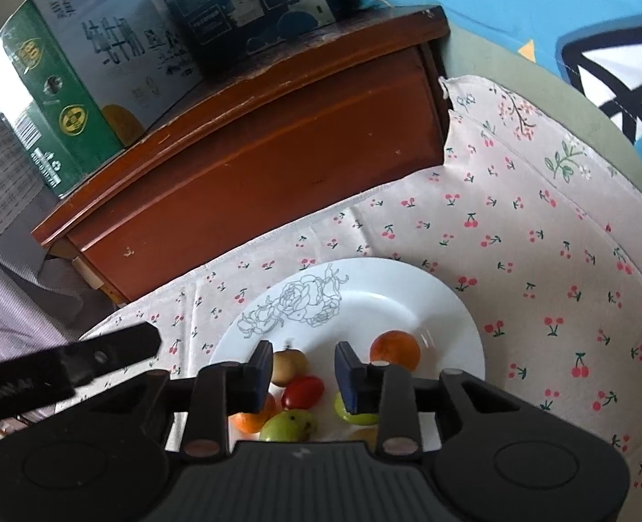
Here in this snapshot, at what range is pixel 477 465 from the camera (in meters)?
0.05

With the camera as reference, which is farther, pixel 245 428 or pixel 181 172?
pixel 181 172

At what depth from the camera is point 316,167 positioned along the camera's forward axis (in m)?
0.32

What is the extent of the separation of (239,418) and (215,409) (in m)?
0.15

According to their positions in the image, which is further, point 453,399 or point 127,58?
point 127,58

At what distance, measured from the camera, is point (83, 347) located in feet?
0.35

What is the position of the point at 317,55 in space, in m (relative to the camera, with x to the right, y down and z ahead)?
(0.000, -0.168, 0.239)

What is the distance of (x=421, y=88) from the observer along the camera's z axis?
0.28 m

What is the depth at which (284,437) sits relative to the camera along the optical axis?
0.18m

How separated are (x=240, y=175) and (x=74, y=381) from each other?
0.826 feet

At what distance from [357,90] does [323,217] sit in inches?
5.27

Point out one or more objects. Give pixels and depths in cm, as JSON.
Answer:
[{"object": "white plate", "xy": [395, 283], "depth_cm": 24.7}, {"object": "red fruit", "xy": [303, 392], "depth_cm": 20.2}]

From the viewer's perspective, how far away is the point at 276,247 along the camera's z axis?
0.35 m

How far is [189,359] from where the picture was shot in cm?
28.7

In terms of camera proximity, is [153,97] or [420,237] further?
[153,97]

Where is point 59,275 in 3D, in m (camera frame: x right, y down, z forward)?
(-0.459, 0.022, 0.460)

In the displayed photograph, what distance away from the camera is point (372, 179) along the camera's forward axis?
34.3 centimetres

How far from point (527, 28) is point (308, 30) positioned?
339 millimetres
